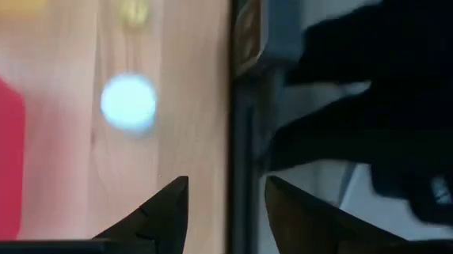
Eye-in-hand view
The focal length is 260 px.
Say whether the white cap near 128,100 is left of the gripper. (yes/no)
Yes.
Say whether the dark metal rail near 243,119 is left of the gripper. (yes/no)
No.
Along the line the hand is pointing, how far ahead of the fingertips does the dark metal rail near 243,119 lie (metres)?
~0.094 m.
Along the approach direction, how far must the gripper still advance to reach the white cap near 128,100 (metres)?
~0.082 m.
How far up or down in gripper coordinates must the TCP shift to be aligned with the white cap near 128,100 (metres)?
Up by 0.023 m.
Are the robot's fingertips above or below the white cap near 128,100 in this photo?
Below.
